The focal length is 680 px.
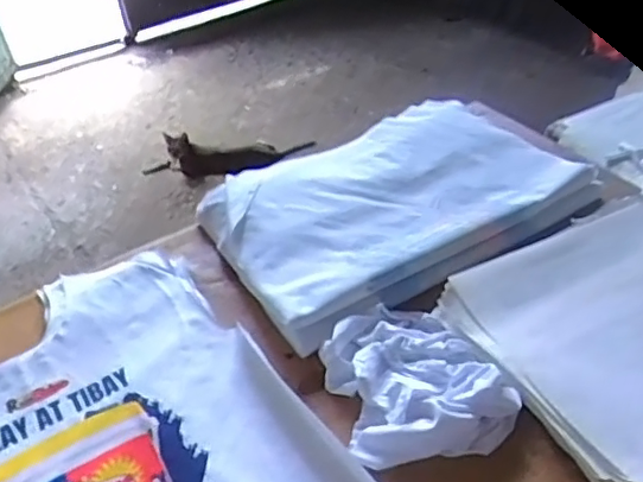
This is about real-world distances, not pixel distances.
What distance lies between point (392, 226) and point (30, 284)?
1.74m

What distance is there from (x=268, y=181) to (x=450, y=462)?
0.54 metres

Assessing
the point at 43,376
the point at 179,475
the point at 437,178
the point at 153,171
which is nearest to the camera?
the point at 179,475

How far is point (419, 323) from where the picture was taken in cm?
89.7

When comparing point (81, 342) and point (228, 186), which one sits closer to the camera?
point (81, 342)

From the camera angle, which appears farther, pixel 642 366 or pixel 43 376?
pixel 43 376

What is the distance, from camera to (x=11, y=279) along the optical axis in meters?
2.33

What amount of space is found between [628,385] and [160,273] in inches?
25.31

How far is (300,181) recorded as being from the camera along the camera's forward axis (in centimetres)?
110.0

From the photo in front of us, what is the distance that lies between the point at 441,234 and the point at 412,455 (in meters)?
0.33

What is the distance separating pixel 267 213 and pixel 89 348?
0.32m

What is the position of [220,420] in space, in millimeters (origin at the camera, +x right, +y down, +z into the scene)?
(-120, 213, 812)

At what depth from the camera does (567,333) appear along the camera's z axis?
85.0cm

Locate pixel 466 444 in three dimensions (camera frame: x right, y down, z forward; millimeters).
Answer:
(161, 225, 758)

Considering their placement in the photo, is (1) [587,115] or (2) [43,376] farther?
(1) [587,115]

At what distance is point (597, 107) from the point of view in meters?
1.37

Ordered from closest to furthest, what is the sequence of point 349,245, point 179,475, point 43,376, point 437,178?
point 179,475
point 43,376
point 349,245
point 437,178

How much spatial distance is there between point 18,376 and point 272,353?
33.0 centimetres

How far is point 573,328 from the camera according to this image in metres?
0.85

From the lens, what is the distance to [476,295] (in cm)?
89.8

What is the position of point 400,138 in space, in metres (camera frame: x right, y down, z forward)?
(0.136, -0.176, 1.175)

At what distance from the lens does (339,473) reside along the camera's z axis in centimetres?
73.5

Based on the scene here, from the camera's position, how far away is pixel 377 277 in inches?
36.42
